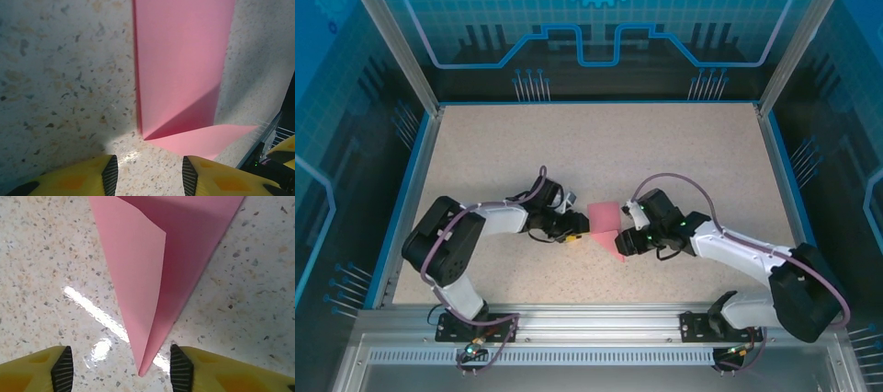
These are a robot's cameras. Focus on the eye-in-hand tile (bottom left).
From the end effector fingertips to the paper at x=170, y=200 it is 3.7 inches.
